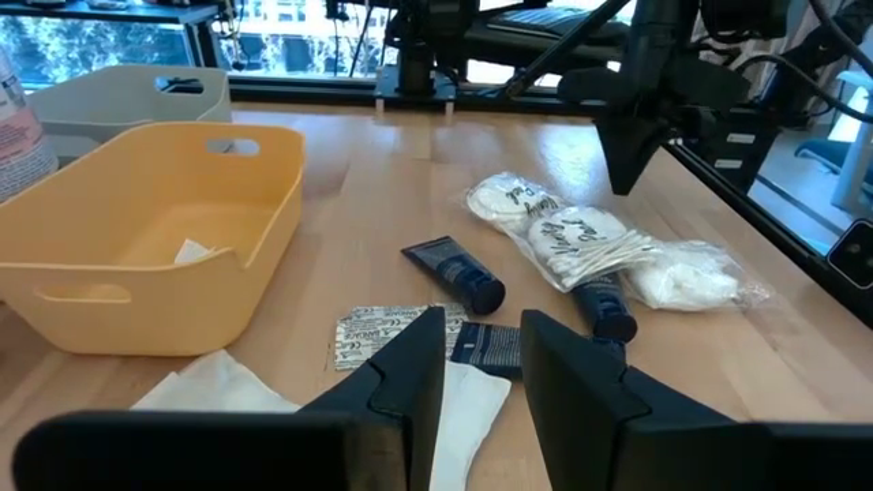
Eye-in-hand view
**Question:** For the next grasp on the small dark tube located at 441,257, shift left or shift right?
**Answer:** left

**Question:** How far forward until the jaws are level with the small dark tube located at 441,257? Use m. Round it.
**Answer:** about 0.22 m

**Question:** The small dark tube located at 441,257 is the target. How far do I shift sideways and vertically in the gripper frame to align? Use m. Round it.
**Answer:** 0.01 m left / 0.07 m down

